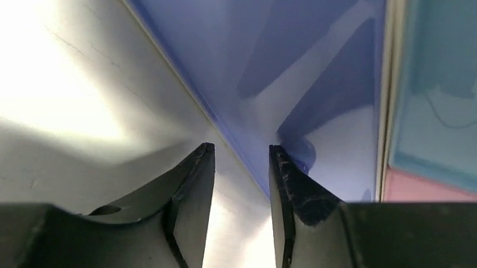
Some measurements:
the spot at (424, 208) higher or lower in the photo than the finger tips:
lower
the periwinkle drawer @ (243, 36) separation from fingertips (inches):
2.8
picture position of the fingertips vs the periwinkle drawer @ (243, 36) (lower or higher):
lower
